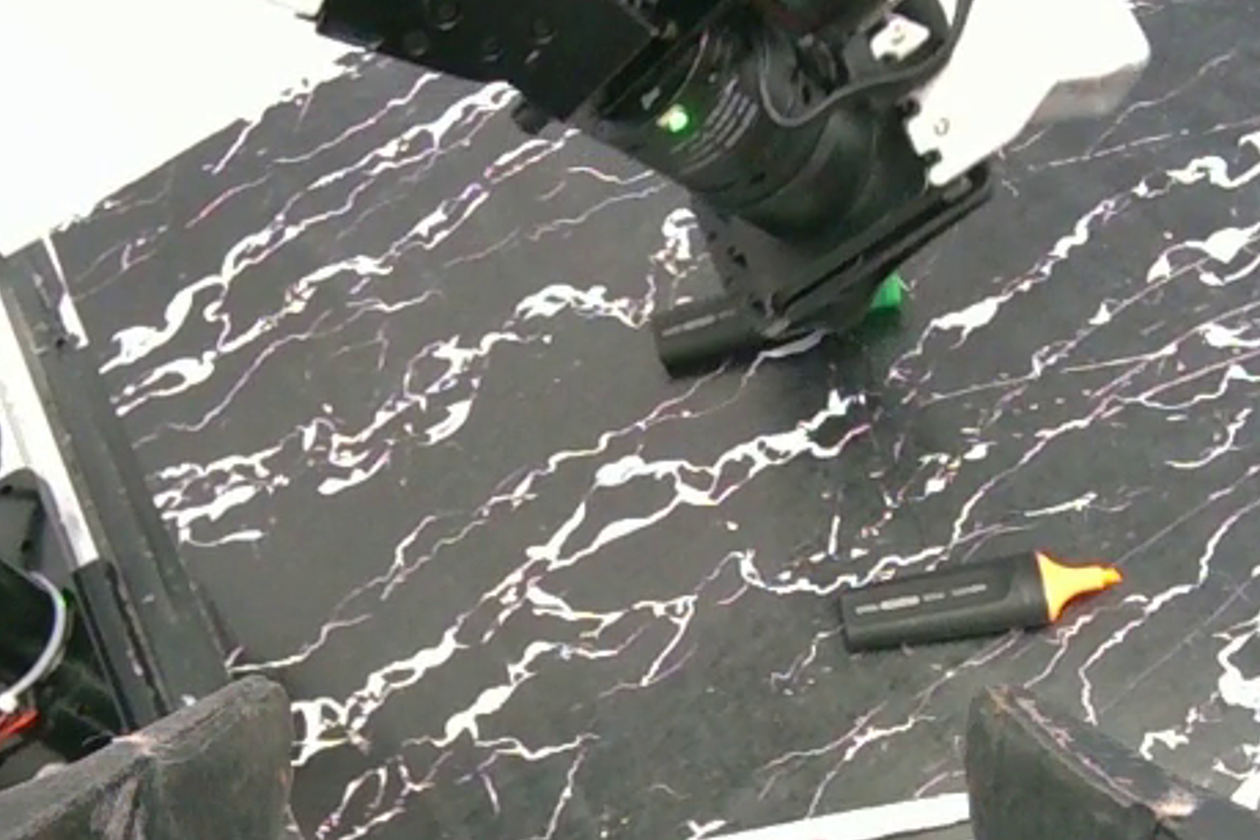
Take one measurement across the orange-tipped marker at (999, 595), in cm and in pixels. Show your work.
True size ≈ 10.0 cm
Endpoints: (844, 620), (1118, 577)
Size in the image = √((1118 - 844)² + (620 - 577)²) = 277 px
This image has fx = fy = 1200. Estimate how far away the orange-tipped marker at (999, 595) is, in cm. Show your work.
Depth = focal length · true size / size in the image = 1200 · 10.0 / 277 = 43.3 cm
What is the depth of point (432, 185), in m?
0.61
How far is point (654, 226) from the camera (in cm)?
56.8
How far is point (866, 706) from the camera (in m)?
0.43
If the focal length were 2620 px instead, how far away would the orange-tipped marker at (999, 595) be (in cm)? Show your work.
Depth = focal length · true size / size in the image = 2620 · 10.0 / 277 = 94.6 cm
